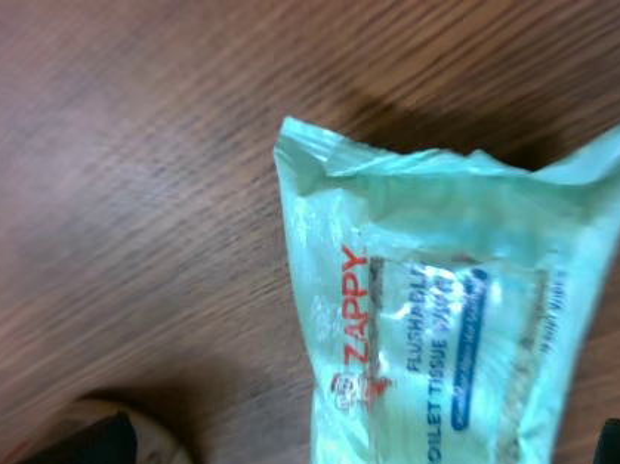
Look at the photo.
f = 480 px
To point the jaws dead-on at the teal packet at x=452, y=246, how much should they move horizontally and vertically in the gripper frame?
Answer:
1.9cm right, 3.1cm up.
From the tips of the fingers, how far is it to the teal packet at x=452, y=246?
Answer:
4.5cm.
